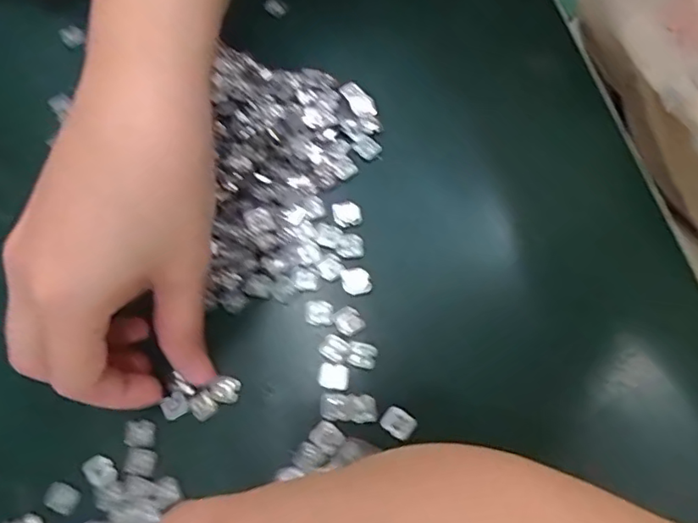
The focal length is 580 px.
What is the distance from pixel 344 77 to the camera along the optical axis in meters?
0.340

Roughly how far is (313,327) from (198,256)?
6.8cm

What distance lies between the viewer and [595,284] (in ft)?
1.131

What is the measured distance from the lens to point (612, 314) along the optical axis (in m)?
0.340

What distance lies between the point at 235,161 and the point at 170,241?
0.088 m

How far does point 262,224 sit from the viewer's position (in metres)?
0.271

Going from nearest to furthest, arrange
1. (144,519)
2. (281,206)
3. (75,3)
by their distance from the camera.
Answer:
(144,519) < (281,206) < (75,3)

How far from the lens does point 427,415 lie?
353 millimetres

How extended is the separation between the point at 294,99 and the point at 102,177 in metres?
0.127

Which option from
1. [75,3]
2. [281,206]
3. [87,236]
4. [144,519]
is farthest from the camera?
[75,3]

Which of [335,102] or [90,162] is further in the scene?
[335,102]

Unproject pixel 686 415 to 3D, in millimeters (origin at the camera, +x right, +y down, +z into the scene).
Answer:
(184, 84, 318)

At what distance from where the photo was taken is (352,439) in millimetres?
238

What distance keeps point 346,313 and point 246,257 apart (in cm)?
5.3

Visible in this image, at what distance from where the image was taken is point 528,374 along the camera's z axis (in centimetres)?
35.1

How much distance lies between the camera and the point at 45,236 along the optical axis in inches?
7.35

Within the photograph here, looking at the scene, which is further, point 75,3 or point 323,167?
point 75,3

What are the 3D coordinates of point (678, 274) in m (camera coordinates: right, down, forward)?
(0.186, 0.007, 0.329)

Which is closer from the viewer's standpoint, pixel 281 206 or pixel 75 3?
pixel 281 206

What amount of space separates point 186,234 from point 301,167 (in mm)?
92

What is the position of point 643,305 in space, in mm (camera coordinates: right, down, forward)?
(169, 25, 335)

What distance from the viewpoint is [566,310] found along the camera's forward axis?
349mm

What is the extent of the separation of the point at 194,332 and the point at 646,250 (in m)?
0.258
